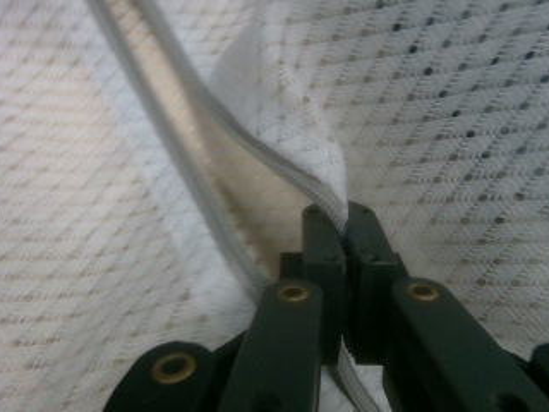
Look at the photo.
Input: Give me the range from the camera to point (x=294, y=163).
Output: 10.3 centimetres
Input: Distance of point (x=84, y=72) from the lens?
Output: 12.5 centimetres
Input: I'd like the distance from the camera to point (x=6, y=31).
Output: 13.8 centimetres
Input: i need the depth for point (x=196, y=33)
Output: 13.4 centimetres
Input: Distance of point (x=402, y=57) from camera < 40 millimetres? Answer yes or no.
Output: no
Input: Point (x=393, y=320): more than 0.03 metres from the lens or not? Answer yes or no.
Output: yes
